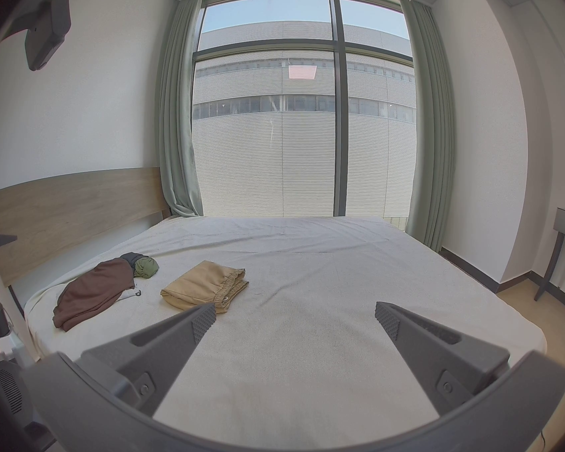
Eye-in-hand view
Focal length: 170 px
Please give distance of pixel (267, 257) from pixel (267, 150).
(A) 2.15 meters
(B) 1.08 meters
(B) 1.08 meters
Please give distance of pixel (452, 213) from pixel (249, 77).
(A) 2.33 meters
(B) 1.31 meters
(A) 2.33 meters
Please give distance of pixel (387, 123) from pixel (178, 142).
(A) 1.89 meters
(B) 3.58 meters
(A) 1.89 meters
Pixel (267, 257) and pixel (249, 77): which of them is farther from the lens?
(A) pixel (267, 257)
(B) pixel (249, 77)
(B) pixel (249, 77)
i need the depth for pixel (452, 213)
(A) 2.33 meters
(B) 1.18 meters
(B) 1.18 meters
